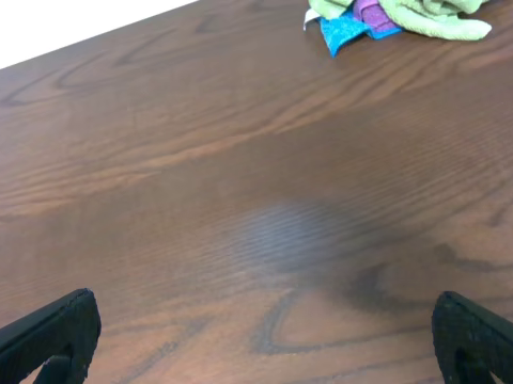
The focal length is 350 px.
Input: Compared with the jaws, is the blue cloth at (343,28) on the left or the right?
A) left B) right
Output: B
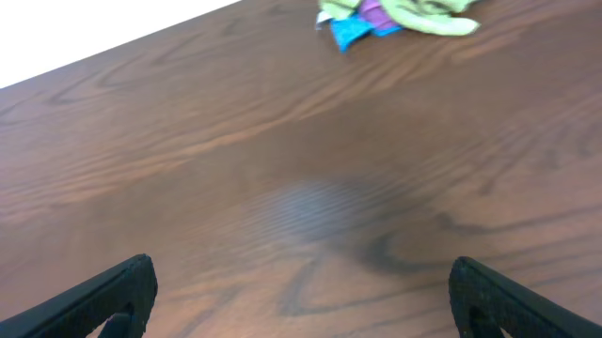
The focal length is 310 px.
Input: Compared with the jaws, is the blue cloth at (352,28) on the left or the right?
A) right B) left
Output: A
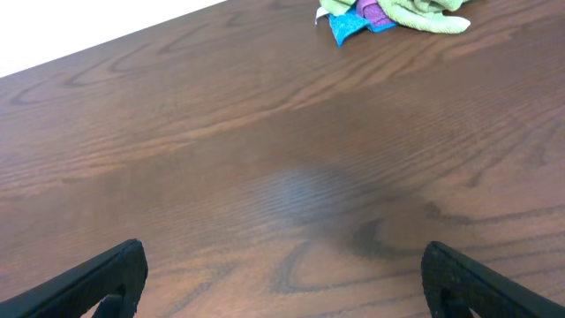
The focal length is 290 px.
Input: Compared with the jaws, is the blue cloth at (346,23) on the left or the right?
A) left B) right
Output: B
